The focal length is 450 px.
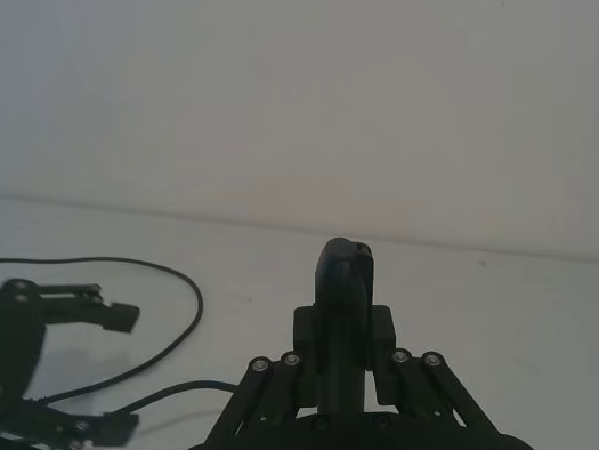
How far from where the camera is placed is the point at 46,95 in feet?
2.008

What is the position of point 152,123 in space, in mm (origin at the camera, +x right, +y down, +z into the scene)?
(-194, -134, 605)

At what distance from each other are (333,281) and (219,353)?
10.78 inches

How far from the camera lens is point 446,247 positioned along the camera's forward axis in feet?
1.817

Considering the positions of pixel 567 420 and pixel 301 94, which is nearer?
pixel 567 420

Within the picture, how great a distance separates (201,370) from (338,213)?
0.290 metres

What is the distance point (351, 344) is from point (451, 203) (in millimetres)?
446

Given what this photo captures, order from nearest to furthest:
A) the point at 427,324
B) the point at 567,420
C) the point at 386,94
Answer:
the point at 567,420 < the point at 427,324 < the point at 386,94

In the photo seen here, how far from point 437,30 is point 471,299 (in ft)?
0.931

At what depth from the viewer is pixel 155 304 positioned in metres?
0.456

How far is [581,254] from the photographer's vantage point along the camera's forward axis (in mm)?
551

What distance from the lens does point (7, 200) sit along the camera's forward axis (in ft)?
2.186

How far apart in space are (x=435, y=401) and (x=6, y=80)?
0.693 metres

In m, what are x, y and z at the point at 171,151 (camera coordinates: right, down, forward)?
(-0.173, -0.100, 0.619)

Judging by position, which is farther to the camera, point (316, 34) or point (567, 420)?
point (316, 34)

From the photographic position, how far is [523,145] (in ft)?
1.645

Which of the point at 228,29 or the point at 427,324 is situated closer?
the point at 427,324

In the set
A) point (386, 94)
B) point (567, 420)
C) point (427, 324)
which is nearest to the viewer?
point (567, 420)

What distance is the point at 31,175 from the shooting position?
682 millimetres

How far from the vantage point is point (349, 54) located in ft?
1.634

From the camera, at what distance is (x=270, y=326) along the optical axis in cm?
42.7

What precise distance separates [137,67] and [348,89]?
0.266m

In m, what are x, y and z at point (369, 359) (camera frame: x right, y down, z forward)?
(0.024, 0.046, 0.154)
